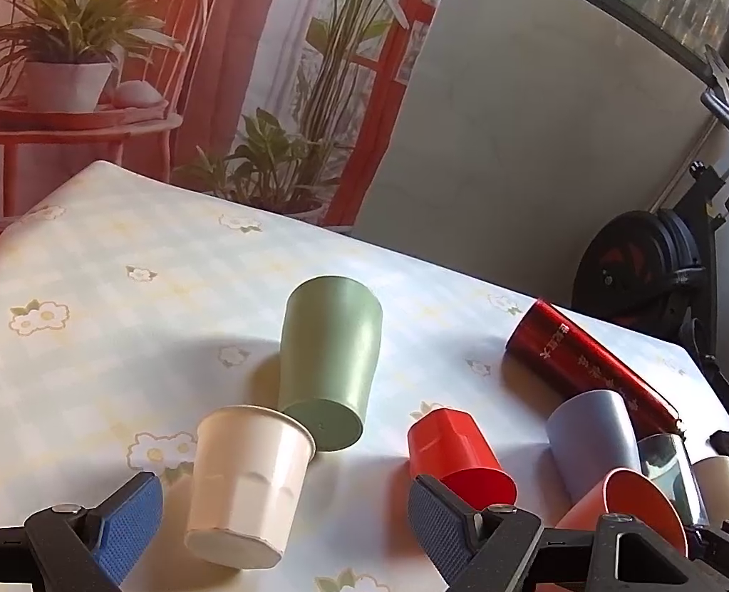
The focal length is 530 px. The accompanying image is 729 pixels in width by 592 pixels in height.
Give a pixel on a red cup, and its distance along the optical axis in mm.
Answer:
(461, 457), 285 mm

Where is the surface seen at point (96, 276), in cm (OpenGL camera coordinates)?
(-20.5, 1.9, -37.5)

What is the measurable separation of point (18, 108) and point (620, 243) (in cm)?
145.5

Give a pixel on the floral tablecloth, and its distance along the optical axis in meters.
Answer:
(44, 375), 0.281 meters

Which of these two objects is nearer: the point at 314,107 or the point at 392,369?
the point at 392,369

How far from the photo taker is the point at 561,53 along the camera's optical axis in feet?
4.223

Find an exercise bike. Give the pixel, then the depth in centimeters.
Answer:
[685,261], 115.3 centimeters

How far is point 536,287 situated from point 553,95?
2.081 feet

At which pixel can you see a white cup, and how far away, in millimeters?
(247, 485), 222 millimeters

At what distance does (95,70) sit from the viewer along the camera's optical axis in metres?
0.672

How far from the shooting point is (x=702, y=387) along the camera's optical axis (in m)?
0.646

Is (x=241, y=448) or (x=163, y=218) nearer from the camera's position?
(x=241, y=448)

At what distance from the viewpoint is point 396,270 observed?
1.829 feet

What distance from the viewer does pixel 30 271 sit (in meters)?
0.351

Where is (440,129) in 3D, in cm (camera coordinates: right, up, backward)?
(21.5, 45.8, -140.8)

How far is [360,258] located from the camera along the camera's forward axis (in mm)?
550

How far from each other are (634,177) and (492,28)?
2.111 ft

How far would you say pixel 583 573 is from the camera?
0.086m

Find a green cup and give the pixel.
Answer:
[329,367]

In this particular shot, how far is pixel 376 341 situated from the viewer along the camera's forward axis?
356 mm

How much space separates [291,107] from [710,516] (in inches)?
35.83

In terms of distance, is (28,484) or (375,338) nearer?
(28,484)
